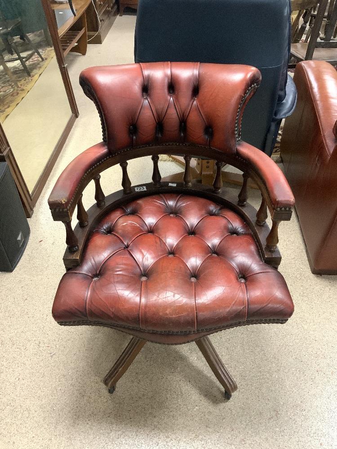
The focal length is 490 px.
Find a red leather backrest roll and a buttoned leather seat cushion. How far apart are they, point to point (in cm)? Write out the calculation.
Red leather backrest roll: pixel (171, 103), depth: about 131.6 cm
Buttoned leather seat cushion: pixel (171, 271), depth: about 120.5 cm
Difference across the image: about 43.9 cm
Depth difference = 131.6 - 120.5 = 11.1 cm
Distance = sqrt(difference across the image^2 + depth difference^2) = sqrt(43.9^2 + 11.1^2) = 45.3 cm
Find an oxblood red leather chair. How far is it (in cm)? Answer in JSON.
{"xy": [165, 224], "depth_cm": 133.1}
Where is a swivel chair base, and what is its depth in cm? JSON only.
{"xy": [200, 344], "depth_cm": 133.1}
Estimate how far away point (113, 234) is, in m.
1.313
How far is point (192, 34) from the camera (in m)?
1.497
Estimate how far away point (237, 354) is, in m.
1.492
